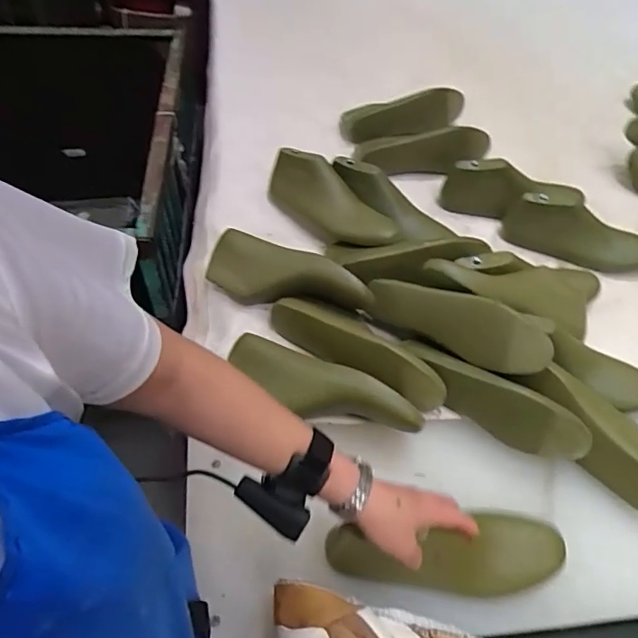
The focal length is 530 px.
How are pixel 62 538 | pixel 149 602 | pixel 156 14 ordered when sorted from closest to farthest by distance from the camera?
pixel 62 538 → pixel 149 602 → pixel 156 14

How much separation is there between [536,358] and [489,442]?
11.4cm

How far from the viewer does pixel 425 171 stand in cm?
95.5

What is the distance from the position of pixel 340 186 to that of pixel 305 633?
0.579 m

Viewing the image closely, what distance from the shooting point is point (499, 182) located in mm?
838

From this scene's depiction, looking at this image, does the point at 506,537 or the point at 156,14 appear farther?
the point at 156,14

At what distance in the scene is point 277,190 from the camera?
82.7cm

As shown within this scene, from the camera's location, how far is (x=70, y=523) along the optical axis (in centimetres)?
20.7

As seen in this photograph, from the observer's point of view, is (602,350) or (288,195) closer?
(602,350)

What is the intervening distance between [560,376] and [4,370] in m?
0.582

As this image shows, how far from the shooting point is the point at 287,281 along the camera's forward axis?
0.691 metres

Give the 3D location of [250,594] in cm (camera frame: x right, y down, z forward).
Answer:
(-6.8, 27.1, 51.8)

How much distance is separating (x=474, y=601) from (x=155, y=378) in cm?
39.0

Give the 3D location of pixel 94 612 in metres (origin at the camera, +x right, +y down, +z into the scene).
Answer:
(-0.088, 0.115, 0.206)

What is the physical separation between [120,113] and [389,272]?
86.8cm

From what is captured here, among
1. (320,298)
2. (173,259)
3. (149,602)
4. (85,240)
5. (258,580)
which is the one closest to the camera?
(149,602)

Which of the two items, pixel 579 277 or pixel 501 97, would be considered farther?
pixel 501 97

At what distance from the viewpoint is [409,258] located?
2.374 ft

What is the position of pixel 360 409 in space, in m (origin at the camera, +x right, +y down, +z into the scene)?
(0.048, 0.104, 0.603)

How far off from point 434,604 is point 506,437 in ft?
0.678

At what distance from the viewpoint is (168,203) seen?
1011 millimetres

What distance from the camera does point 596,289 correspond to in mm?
787

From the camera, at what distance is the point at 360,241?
0.757 meters
